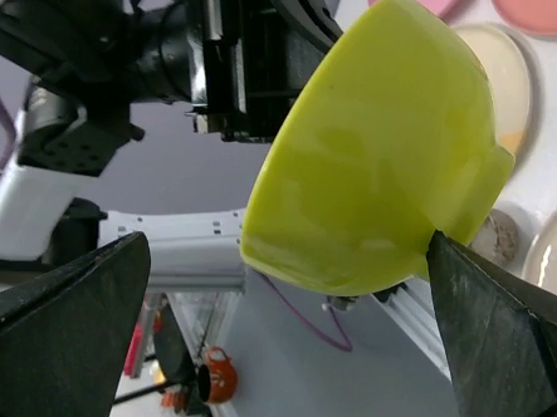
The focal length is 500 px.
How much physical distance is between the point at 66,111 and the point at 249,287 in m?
0.70

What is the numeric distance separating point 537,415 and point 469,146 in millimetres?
77

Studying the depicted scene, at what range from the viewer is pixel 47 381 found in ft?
0.31

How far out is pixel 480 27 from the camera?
0.53 meters

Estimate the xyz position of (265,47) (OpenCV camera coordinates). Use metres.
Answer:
(-0.006, -0.080, 0.242)

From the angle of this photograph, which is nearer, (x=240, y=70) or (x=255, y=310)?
(x=240, y=70)

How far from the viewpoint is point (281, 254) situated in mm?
137

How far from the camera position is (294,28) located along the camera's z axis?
0.732ft

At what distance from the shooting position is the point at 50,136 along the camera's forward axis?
12.97 inches

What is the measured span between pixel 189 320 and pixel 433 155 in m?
1.17

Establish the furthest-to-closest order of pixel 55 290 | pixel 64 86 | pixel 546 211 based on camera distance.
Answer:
1. pixel 546 211
2. pixel 64 86
3. pixel 55 290

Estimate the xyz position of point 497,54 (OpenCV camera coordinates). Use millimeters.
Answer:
(237, -167, 514)

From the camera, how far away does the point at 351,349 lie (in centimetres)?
68.6

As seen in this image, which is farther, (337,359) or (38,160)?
(337,359)

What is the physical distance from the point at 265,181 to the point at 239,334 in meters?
0.90

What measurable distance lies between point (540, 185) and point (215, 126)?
36.0 centimetres

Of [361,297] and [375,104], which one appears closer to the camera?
[375,104]

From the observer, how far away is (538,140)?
466 millimetres

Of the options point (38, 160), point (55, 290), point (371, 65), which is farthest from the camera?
point (38, 160)

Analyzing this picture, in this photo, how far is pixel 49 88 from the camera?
0.29 m

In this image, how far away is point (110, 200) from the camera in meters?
0.85

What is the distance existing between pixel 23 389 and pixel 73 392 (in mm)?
19

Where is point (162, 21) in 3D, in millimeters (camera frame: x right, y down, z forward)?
(-63, -101, 266)
